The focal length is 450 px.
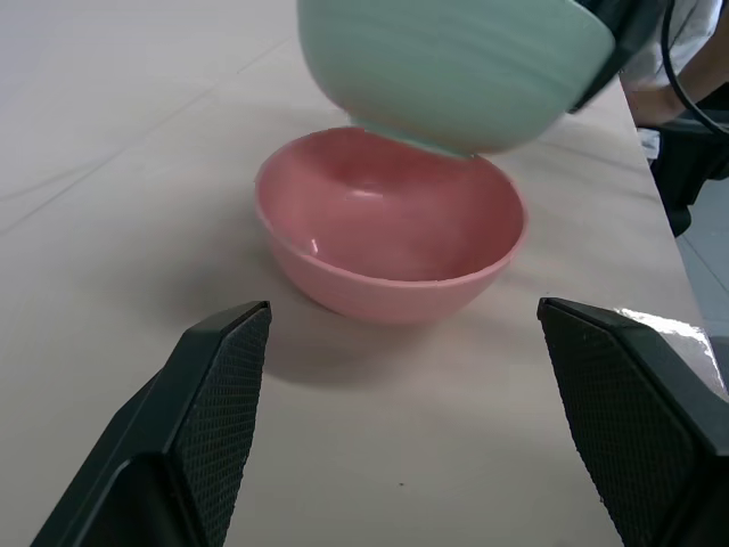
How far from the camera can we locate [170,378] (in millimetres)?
67

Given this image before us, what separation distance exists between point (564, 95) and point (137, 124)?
12.57 inches

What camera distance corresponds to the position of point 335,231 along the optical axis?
0.256 m

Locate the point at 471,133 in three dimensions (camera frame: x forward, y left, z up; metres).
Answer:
(0.180, -0.043, 0.057)

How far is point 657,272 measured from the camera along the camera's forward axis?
273mm

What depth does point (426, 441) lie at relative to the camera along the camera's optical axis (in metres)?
0.183

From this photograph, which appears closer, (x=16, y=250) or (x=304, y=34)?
(x=304, y=34)

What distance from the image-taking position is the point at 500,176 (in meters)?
0.227

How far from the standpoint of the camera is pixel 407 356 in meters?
0.213

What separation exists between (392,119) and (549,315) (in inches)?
4.57

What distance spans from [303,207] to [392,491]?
149 mm

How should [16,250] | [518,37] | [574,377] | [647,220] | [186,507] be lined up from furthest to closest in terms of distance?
[647,220]
[16,250]
[518,37]
[574,377]
[186,507]

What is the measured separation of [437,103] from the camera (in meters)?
0.169

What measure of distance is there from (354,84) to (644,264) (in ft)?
0.709

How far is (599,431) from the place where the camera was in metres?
0.078

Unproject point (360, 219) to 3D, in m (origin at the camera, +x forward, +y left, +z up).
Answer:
(0.263, 0.002, 0.033)

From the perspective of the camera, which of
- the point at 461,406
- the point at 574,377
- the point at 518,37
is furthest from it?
the point at 461,406

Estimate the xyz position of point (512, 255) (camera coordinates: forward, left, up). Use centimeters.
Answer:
(18.7, -6.1, 0.8)

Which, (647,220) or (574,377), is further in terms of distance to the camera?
(647,220)

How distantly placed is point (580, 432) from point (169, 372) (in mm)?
75

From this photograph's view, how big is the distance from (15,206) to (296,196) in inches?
7.11

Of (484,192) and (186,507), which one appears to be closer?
(186,507)

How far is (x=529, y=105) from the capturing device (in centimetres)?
16.6
